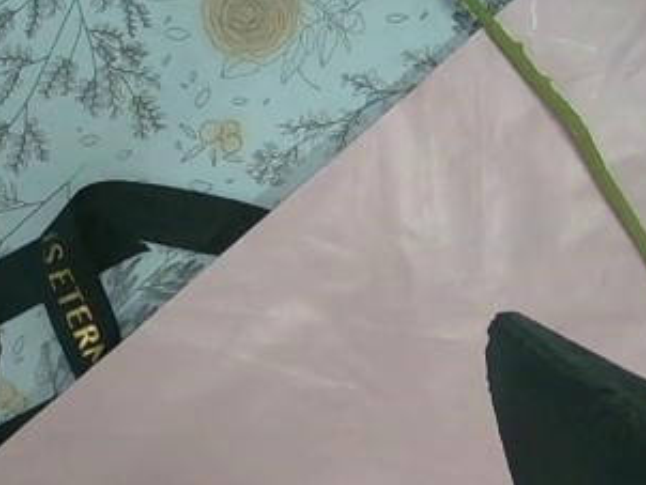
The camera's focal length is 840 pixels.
Input: The surface at <435, 110> is how far from the camera?
Output: 341 millimeters.
Input: Checking: how far is the surface at <71, 370> from my camera right now?
Output: 333 millimeters.
Input: Where along the depth axis is the surface at <165, 451>, counting from the camera?
Output: 350 millimeters.
Input: Depth of the surface at <642, 439> from the viewer?
Output: 95 millimeters.
